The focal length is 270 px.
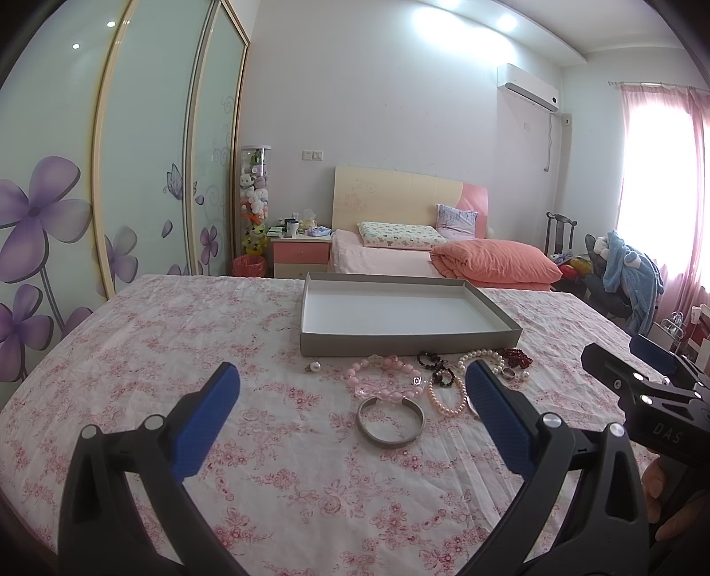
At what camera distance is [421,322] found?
17.04 inches

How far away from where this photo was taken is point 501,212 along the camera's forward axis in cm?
253.6

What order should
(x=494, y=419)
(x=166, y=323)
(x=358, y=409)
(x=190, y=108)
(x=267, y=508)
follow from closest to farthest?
(x=494, y=419) < (x=267, y=508) < (x=358, y=409) < (x=166, y=323) < (x=190, y=108)

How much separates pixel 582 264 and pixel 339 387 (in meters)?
2.554

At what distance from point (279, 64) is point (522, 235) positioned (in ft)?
10.152

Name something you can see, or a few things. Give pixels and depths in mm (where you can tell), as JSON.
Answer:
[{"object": "loose pearl stud", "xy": [313, 366], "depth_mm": 305}, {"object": "small pink pearl bracelet", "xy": [446, 401]}, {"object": "pink floral cotton tablecloth", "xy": [155, 336], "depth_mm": 318}, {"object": "white floor", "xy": [330, 387], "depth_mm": 285}, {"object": "chunky pink bead bracelet", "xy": [384, 377]}, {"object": "broad dull silver cuff bangle", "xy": [389, 420]}]

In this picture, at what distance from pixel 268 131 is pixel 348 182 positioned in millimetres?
852

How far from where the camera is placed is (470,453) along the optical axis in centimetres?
20.6

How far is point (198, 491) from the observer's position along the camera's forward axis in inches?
5.68

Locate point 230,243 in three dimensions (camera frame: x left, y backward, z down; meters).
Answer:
(1.105, -2.241, -0.405)

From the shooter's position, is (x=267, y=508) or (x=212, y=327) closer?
(x=267, y=508)

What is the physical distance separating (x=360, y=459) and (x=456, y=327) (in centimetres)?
28.6

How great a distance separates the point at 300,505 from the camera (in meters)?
0.155

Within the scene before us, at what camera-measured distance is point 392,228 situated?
2164 mm

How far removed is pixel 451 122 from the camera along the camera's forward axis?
2.119m

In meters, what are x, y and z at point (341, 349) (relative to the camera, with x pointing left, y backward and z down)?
(0.016, -0.330, 0.074)

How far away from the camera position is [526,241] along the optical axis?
2709 mm

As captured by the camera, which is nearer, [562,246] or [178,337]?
[178,337]
